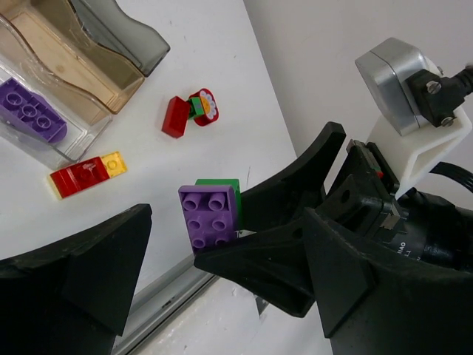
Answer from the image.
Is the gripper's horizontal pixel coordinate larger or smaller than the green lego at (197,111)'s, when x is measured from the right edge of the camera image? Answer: smaller
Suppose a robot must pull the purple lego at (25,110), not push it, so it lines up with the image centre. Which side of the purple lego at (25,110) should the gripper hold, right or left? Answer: right
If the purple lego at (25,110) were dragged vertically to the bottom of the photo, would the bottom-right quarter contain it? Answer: no
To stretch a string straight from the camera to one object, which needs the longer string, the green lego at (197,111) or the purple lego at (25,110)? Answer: the green lego
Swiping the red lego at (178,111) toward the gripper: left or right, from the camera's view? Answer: right
